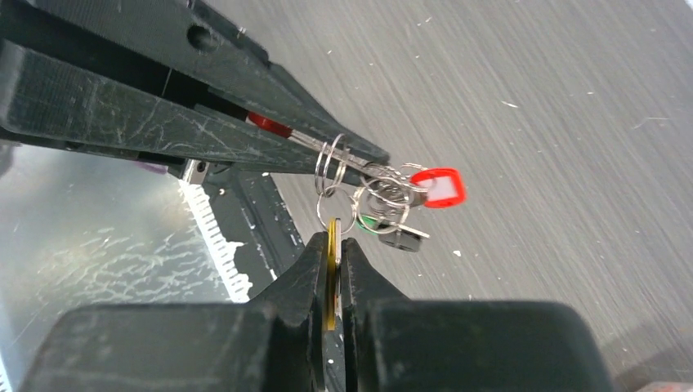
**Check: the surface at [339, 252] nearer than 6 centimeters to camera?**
no

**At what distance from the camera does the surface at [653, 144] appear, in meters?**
Estimated at 0.520 meters.

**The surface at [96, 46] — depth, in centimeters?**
About 10.6 centimeters.

